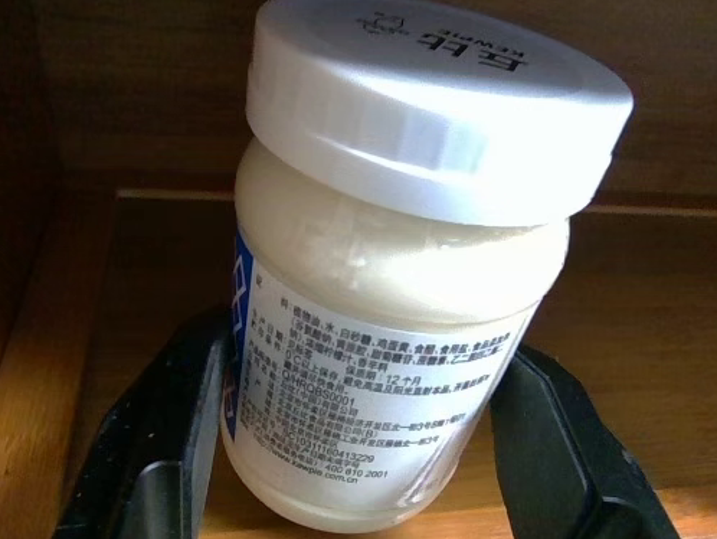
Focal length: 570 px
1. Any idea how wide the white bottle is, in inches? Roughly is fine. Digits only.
2
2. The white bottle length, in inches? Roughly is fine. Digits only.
4
